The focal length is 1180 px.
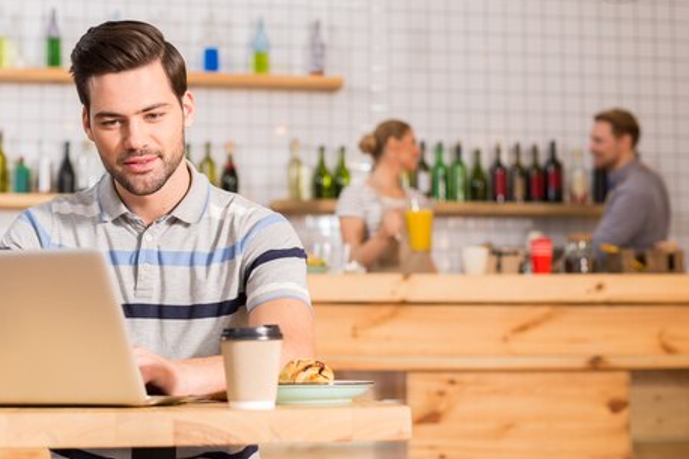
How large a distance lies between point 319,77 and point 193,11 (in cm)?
65

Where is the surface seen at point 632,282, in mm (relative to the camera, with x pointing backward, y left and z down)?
(-3246, -789, 144)

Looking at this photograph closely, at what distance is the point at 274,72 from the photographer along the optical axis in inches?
209

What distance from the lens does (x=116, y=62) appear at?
1.67 meters

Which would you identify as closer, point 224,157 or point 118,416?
point 118,416

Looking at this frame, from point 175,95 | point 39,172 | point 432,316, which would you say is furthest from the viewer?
point 39,172

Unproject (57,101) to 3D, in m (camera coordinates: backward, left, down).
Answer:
(-5.15, 1.26, -0.56)

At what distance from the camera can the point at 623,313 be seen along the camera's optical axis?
324cm

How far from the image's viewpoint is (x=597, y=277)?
3220mm

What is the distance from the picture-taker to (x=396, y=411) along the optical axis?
1.14 meters

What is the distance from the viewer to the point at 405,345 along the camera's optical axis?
123 inches

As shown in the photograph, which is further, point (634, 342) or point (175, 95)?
point (634, 342)

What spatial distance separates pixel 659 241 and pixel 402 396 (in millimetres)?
2178

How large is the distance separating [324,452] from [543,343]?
66 cm

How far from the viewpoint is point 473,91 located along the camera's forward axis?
550 cm

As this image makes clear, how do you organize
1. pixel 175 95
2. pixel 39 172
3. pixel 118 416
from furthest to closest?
pixel 39 172 → pixel 175 95 → pixel 118 416

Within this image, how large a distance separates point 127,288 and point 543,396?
1701 mm

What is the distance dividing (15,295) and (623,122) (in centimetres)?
418

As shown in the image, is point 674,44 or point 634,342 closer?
point 634,342

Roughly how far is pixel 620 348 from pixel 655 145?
2644 mm

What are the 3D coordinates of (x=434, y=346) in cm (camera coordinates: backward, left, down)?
(-313, -24, 31)

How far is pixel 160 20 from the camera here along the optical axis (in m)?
5.24

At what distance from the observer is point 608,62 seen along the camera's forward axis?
561 centimetres
